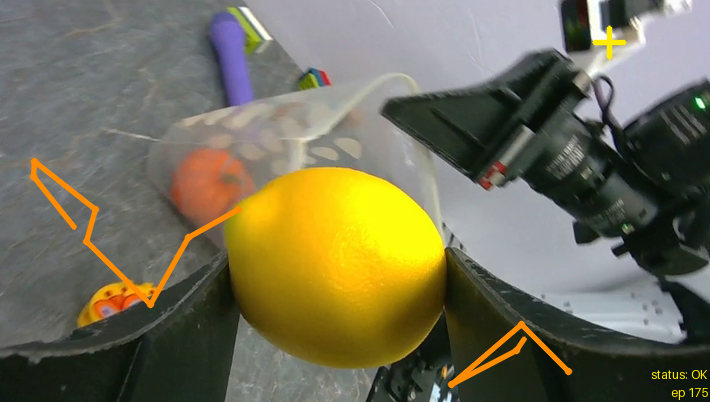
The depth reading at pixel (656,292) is 48.3 cm.
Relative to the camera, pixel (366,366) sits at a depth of 12.5 cm.
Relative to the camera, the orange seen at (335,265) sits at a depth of 11.3 cm.
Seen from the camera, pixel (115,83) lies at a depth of 42.8 cm.
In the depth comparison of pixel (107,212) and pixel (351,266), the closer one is pixel (351,266).
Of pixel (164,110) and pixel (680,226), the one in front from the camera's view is pixel (680,226).
